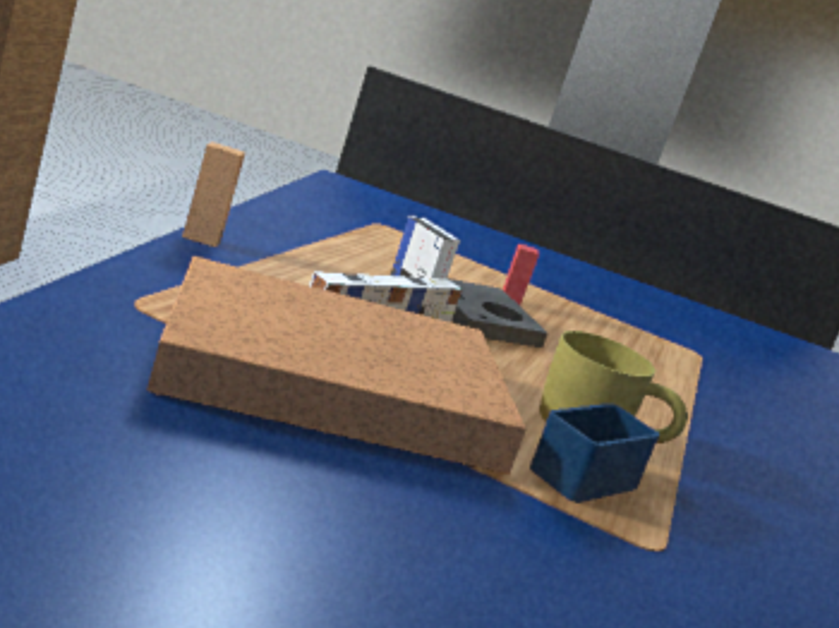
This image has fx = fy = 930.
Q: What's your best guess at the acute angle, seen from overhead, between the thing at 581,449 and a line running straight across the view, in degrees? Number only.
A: 41
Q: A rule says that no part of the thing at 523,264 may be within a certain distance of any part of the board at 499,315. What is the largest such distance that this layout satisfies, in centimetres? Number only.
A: 1
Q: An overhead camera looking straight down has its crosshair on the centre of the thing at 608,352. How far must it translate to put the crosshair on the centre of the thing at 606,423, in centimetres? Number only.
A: 8
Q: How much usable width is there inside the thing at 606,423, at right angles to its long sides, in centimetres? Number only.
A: 4
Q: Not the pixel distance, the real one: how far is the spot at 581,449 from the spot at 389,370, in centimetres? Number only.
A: 13
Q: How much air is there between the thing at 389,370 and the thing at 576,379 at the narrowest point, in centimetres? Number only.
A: 4
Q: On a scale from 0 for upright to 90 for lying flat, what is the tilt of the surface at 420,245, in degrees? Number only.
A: 0
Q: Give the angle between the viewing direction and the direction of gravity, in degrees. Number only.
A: 72
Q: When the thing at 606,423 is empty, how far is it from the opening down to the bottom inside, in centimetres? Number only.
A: 4
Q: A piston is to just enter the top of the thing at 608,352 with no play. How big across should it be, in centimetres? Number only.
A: 7
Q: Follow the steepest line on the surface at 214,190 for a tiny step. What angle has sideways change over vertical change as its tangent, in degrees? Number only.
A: 0
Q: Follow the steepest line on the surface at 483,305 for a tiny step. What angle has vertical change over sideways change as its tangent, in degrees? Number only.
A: 8
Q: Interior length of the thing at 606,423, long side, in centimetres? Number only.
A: 7
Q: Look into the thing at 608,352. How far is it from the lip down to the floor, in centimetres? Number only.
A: 5
